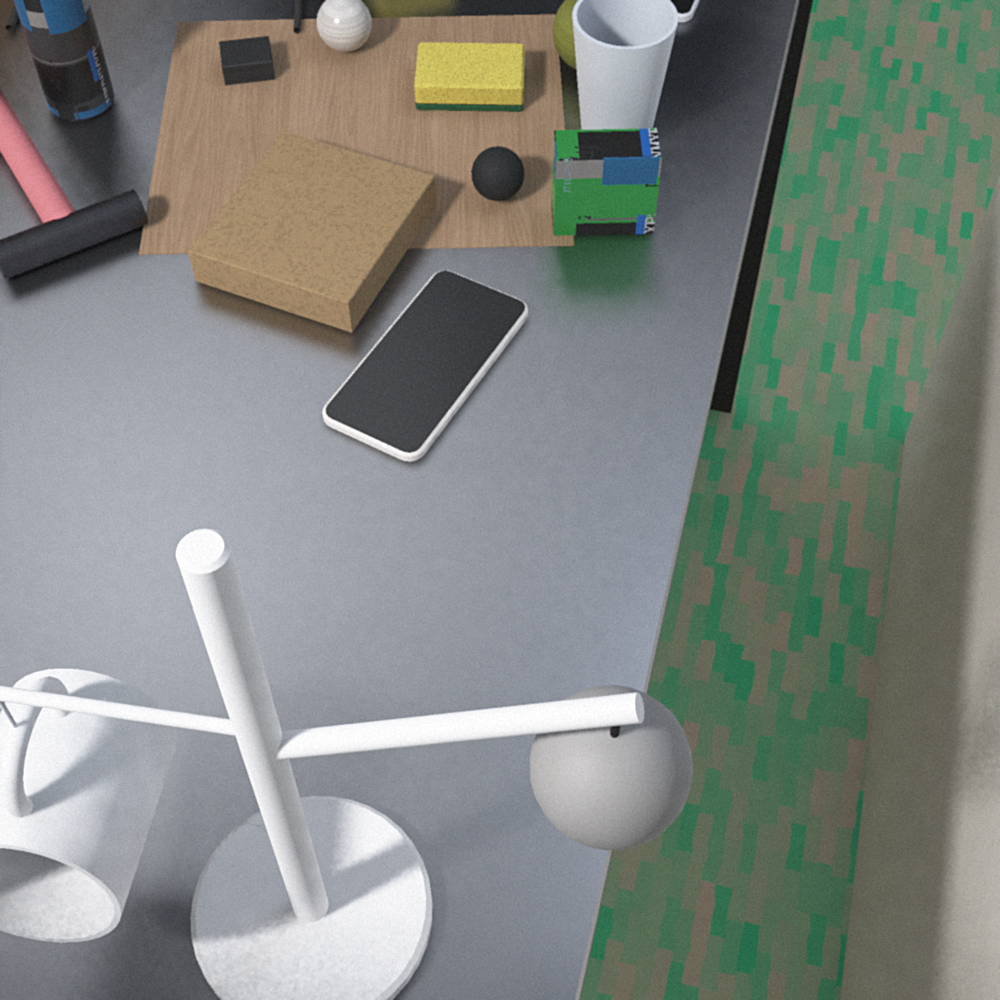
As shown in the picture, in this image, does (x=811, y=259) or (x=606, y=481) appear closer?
(x=606, y=481)

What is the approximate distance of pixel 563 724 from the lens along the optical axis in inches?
21.88

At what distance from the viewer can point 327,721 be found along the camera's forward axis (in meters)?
0.840

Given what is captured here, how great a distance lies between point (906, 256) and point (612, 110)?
137.7 cm

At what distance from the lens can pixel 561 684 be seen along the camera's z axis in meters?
0.853

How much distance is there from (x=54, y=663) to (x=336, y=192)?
0.400 meters

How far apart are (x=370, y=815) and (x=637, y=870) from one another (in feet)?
3.304

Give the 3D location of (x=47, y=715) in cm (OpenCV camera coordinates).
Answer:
(-20.8, 9.9, 66.7)

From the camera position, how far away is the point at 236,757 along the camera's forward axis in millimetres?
826

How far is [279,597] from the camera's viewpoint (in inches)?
35.00

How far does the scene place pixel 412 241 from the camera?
106.6cm

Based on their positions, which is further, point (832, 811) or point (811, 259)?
point (811, 259)

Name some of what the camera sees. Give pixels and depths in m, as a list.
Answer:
- ball (497, 173): 1.061 m
- block (246, 60): 1.161 m

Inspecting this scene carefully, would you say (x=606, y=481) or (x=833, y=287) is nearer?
(x=606, y=481)

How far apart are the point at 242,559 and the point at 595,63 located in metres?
0.444

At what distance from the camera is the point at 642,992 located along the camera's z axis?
1.648m

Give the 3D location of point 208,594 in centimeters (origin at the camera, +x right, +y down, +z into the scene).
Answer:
(-9.9, 3.2, 49.6)

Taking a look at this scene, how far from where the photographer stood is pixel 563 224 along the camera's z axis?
41.75 inches
